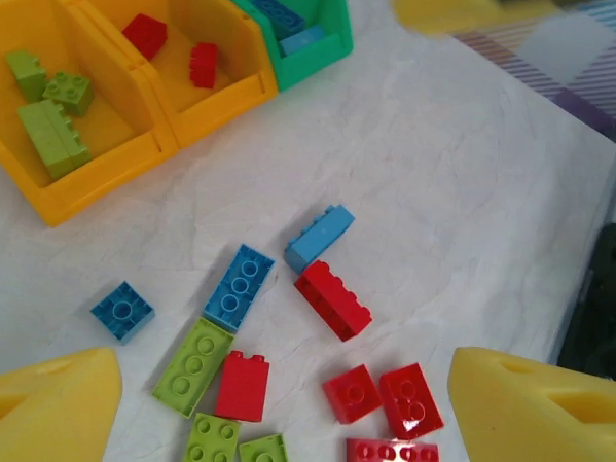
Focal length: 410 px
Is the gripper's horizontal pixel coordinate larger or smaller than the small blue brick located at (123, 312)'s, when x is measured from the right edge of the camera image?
Smaller.
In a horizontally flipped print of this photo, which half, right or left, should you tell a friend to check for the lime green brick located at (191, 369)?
Right.
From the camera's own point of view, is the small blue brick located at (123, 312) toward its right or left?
Left.
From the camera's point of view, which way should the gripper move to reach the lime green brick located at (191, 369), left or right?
Left.
